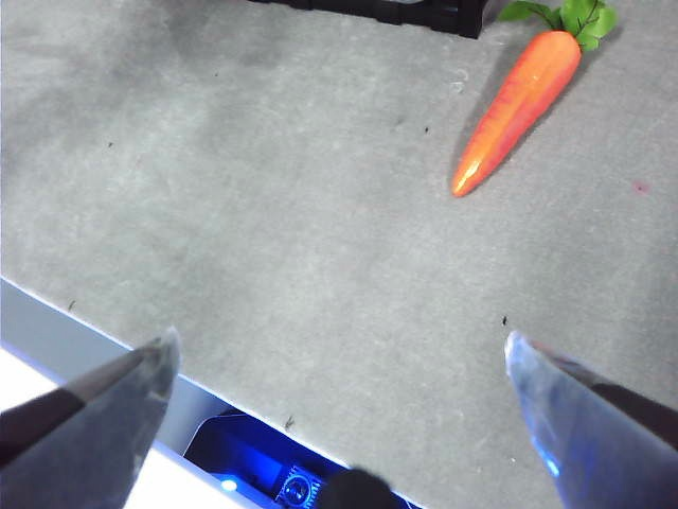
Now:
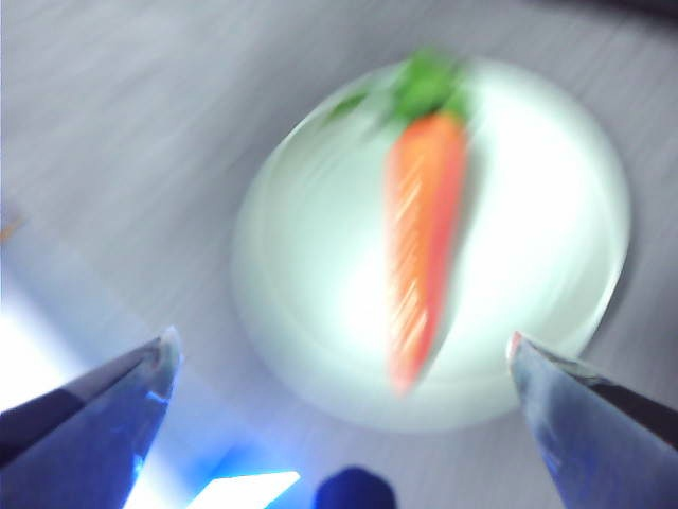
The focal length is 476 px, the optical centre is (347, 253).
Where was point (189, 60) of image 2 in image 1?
[63, 91]
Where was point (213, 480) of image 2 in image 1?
on the gripper
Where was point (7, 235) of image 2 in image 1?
out of view
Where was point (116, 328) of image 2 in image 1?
[28, 280]
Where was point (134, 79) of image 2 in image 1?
[22, 111]
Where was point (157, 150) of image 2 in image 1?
[45, 154]
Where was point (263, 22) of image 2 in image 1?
[115, 58]
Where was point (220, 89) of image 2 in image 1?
[89, 105]
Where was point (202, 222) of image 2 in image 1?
[86, 193]
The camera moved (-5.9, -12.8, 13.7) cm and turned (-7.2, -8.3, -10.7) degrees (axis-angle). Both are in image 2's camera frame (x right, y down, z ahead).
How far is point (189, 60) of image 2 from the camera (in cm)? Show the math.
Match in image 1: (63, 91)
Lens distortion: small
Without the rotation = (63, 91) rotated by (7.2, 8.3, 10.7) degrees = (175, -9)
Disparity in y = -9 - 60 = -69 px
Pixels from centre = -9 - 253 = -262 px
Depth = (focal length · move down - pixels from centre · move ahead) / disparity = (476 · (-12.8) - (-262) · 13.7) / (-69) = (-6092.8 - (-3589.4)) / (-69) = -2503.4 / (-69) = 36.3 cm
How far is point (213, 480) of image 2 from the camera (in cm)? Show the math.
Match in image 1: it moves with the camera, so can't triangulate
Estimated depth ≈ 5.3 cm
